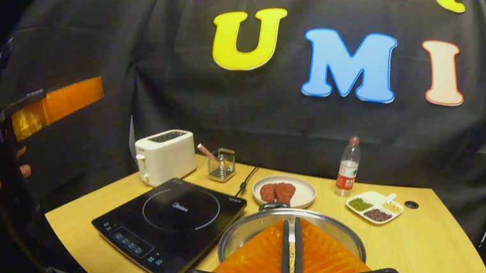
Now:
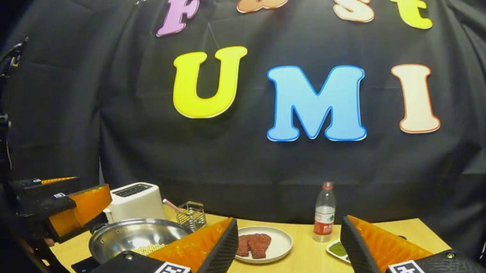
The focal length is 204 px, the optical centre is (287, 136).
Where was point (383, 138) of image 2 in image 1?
[408, 104]
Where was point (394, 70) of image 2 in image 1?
[425, 44]
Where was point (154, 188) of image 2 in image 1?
[188, 134]
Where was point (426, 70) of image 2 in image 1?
[455, 49]
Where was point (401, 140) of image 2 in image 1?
[425, 109]
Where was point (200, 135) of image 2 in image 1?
[235, 86]
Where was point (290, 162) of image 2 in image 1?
[320, 116]
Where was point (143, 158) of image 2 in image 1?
[177, 105]
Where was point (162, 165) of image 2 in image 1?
[196, 112]
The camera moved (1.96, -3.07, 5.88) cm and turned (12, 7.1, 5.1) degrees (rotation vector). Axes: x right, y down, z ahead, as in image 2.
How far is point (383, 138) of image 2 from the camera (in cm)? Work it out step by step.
Same point in image 1: (408, 104)
Lens distortion: too large to triangulate
Estimated depth ≈ 66.6 cm
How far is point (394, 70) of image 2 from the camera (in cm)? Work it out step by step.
Same point in image 1: (425, 44)
Lens distortion: too large to triangulate
Estimated depth ≈ 66.6 cm
